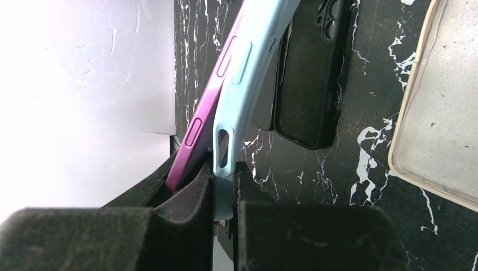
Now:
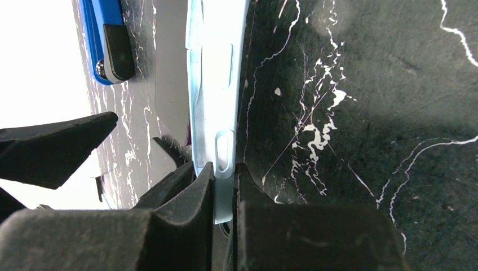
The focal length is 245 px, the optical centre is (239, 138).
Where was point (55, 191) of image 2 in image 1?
[137, 141]
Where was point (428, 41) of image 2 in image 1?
out of view
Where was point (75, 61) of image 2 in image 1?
[168, 21]
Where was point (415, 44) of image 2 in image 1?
out of view
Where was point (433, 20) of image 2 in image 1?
out of view
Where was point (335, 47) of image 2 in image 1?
out of view
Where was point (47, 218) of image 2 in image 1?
on the gripper
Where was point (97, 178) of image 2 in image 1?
[171, 137]
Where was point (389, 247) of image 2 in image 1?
on the gripper
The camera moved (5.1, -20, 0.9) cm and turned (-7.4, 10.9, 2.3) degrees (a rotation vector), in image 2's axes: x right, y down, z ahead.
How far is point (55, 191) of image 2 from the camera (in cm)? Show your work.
Match in image 1: (137, 141)
Lens distortion: small
Without the rotation = (137, 141) rotated by (7.4, -10.9, -2.3) degrees = (75, 113)
Shift in y = 113 - 191 = -78 px
Pixels from centre = 113 - 138 = -25 px
Depth = (focal length · move down - pixels from centre · move ahead) / shift = (245 · (-20) - (-25) · 0.9) / (-78) = (-4900 - (-22.5)) / (-78) = -4877.5 / (-78) = 62.5 cm
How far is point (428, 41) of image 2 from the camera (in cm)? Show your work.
Match in image 1: out of view, so can't triangulate
Estimated depth ≈ 8.5 cm
